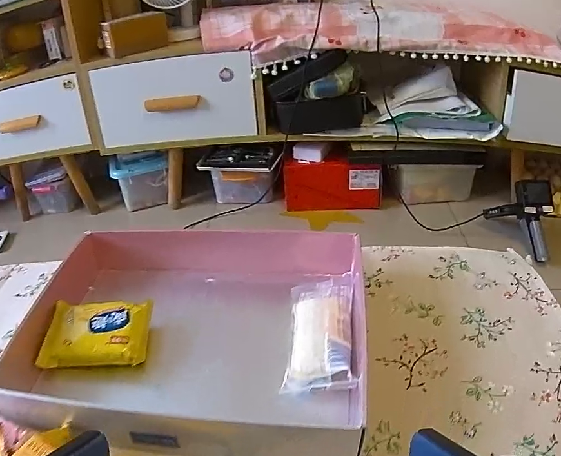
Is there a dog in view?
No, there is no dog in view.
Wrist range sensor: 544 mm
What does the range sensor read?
The wrist range sensor reads 544 mm.
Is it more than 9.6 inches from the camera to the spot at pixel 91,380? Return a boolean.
true
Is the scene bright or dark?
The scene is fairly bright and easy to see.
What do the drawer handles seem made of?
Light brown wood
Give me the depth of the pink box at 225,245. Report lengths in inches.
16.5 inches
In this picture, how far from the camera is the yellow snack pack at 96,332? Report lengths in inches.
13.2 inches
